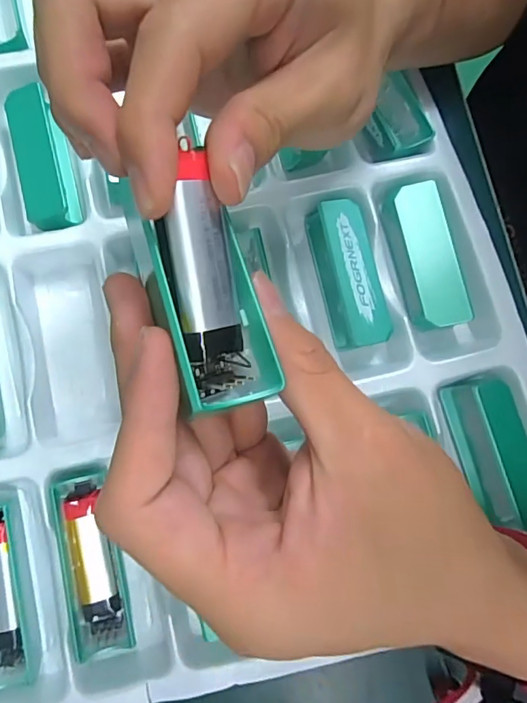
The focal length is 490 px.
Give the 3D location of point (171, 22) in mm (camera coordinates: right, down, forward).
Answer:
(-22, -78, 107)

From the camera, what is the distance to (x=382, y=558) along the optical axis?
128 millimetres

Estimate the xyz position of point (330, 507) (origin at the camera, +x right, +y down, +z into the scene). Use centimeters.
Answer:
(1.6, 3.8, 13.0)

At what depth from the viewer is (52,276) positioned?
10.45 inches

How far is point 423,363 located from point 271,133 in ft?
0.549

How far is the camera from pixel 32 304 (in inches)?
10.51

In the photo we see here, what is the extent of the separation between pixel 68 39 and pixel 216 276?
0.070 metres

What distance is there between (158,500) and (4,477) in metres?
0.161

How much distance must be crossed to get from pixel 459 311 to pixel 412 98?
12.5cm

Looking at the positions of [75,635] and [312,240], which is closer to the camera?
[75,635]

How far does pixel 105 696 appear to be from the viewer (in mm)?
238

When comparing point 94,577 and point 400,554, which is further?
point 94,577

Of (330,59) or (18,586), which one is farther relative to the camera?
(18,586)

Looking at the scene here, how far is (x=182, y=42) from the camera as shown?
0.108m

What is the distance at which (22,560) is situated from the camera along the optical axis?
244 millimetres

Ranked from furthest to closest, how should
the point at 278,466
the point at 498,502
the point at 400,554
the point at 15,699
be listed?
the point at 498,502 > the point at 15,699 > the point at 278,466 > the point at 400,554

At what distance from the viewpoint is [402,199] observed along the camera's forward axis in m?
0.274

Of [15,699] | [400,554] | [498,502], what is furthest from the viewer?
[498,502]

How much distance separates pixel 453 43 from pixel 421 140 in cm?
5.0

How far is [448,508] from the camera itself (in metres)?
0.143

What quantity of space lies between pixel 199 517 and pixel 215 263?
0.207ft

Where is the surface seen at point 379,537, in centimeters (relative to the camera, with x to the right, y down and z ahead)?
(2.7, 4.4, 12.9)

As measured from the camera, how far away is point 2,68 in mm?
253
